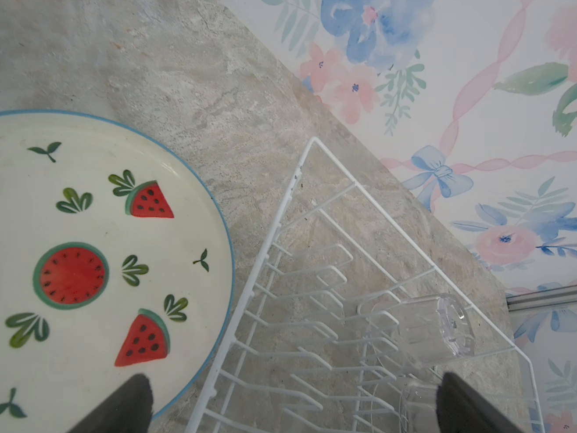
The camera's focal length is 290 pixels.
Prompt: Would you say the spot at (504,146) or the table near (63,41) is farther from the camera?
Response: That would be the spot at (504,146).

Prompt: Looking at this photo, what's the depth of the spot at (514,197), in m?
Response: Looks like 0.582 meters.

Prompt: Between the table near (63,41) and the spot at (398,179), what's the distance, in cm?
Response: Close to 55.3 centimeters.

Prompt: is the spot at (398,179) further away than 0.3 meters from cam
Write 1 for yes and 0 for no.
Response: 1

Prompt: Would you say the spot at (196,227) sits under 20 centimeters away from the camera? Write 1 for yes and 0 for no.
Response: 0

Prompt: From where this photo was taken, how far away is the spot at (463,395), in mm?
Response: Depth: 79 millimeters.

